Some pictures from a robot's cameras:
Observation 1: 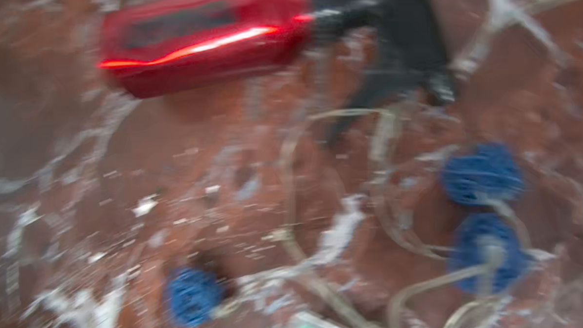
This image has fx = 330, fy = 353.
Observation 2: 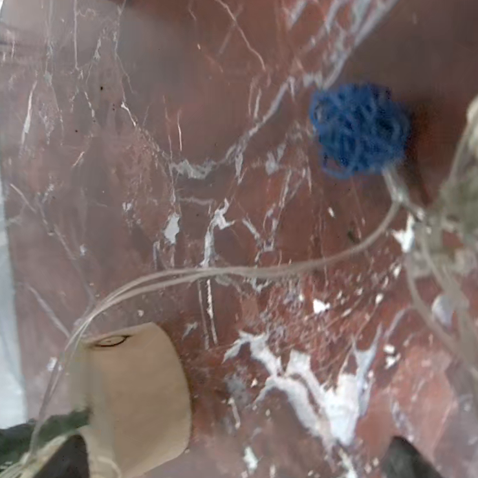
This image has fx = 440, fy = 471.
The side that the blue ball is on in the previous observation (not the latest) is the left.
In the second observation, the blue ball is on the right.
